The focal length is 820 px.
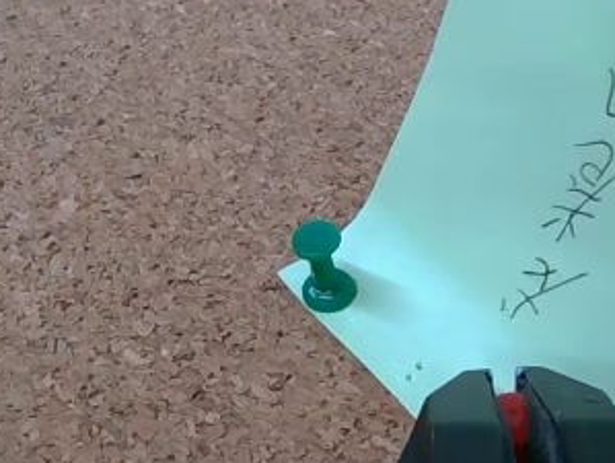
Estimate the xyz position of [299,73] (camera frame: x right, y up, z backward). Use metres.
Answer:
(-0.001, 0.029, -0.155)

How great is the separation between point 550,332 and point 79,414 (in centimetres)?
6.3

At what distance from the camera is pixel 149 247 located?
128 millimetres

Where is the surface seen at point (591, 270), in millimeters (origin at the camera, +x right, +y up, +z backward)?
(36, -5, -98)

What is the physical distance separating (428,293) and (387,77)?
52 millimetres

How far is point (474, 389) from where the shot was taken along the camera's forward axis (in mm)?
89

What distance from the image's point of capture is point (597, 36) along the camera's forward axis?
92 mm

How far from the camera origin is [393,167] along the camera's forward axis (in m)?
0.12

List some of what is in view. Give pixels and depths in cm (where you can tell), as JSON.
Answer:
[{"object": "green pushpin", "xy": [319, 272], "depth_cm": 11.3}, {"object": "red pushpin", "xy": [509, 414]}]

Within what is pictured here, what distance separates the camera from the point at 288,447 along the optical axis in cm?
10.2

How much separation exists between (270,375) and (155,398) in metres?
0.01

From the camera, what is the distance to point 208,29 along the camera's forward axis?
16.6cm

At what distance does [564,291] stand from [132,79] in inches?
3.59

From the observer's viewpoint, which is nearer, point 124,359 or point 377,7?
point 124,359

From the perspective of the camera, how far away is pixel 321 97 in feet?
0.49

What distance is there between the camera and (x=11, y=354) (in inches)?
4.56

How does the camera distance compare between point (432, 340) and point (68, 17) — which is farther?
point (68, 17)

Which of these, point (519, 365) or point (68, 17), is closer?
point (519, 365)
